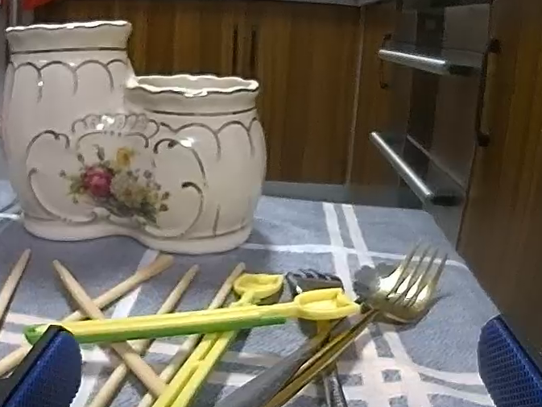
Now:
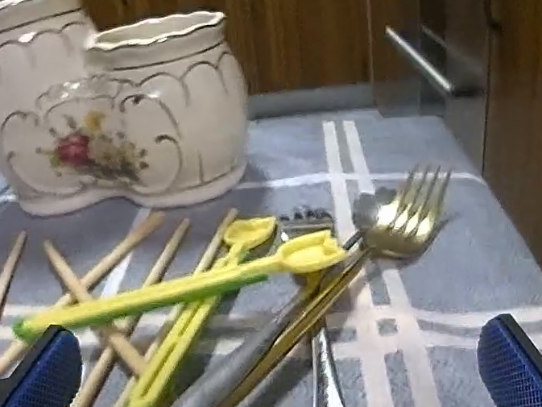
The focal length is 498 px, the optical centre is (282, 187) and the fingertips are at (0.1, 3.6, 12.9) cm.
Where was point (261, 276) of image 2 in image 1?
[279, 318]
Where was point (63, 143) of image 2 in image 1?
[87, 172]
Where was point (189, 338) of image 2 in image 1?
[210, 364]
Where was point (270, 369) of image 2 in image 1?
[287, 399]
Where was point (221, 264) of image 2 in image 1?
[236, 306]
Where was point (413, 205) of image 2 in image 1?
[412, 278]
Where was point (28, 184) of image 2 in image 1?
[42, 204]
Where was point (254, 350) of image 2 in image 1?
[274, 379]
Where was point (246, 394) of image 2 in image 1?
out of view
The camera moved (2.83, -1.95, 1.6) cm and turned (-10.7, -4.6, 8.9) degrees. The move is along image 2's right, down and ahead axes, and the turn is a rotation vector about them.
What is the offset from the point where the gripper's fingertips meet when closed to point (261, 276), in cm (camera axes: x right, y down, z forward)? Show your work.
Same point in image 1: (279, 318)
Lens distortion: small
Without the rotation = (279, 318) rotated by (10.7, 4.6, -8.9) degrees = (331, 219)
Shift in x = 331 - 261 = 70 px
Pixels from centre = 331 - 282 = 49 px
Depth = (focal length × move right - pixels from centre × move ahead) / shift = (498 × 2.83 - 49 × 1.6) / 70 = (1409.34 - 78.4) / 70 = 1330.94 / 70 = 19.0 cm
Right of the camera = (x - centre x) × depth / focal length = (261 - 282) × 19.0 / 498 = -0.8 cm
Down from the camera = (y - centre y) × depth / focal length = (276 - 187) × 19.0 / 498 = 3.4 cm
From the fingertips = (right, down, depth) - fingertips = (-0.8, 3.4, 19.0) - (0.1, 3.6, 12.9) = (-0.9, -0.2, 6.1) cm
If I closed now, would that point be between the fingertips? no
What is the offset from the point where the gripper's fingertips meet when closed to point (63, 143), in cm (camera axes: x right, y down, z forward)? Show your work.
Same point in image 1: (87, 172)
Lens distortion: too large to triangulate
Estimated depth ≈ 26.0 cm
Right of the camera ≈ -12.3 cm
Down from the camera ≈ -2.5 cm
From the fingertips = (right, down, depth) - fingertips = (-12.3, -2.5, 26.0) - (0.1, 3.6, 12.9) = (-12.4, -6.1, 13.1) cm
If I closed now, would that point be between the fingertips? no
